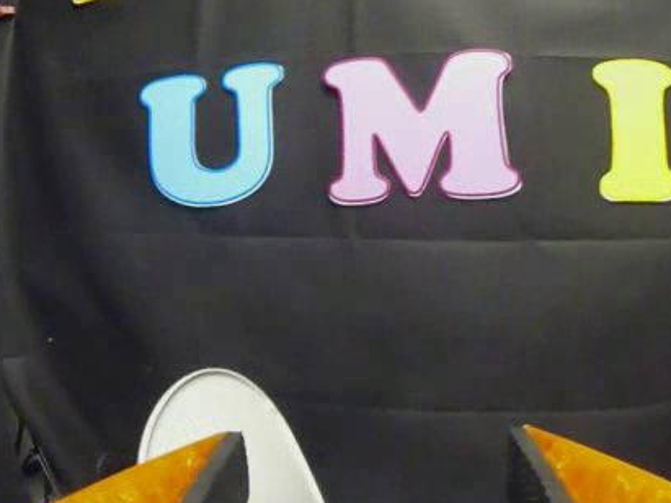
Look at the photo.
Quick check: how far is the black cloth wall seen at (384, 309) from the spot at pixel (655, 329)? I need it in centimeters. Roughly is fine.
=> 51
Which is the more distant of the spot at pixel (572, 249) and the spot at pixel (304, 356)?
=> spot at pixel (304, 356)
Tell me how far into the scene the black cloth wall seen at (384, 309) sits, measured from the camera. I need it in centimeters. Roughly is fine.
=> 97
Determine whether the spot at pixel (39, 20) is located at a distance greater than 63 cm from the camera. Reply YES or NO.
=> YES.
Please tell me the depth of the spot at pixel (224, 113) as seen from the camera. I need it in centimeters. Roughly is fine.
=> 101
